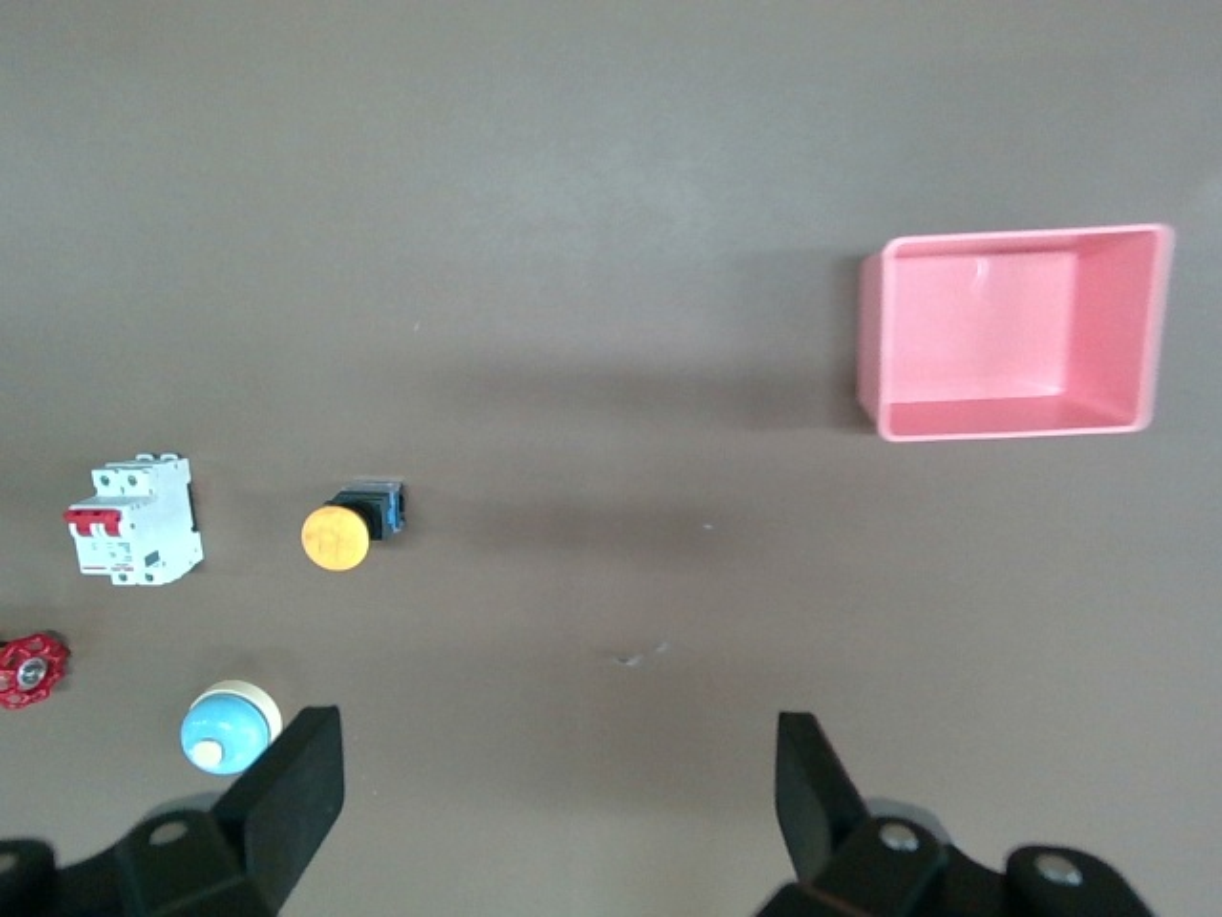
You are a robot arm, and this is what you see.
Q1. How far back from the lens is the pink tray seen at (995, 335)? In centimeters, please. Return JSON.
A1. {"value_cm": 45.9}

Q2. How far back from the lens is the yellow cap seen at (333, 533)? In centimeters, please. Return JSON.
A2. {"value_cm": 43.0}

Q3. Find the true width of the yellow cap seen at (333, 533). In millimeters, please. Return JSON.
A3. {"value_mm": 40}

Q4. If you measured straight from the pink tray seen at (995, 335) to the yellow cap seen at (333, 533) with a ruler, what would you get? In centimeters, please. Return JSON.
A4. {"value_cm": 42.1}

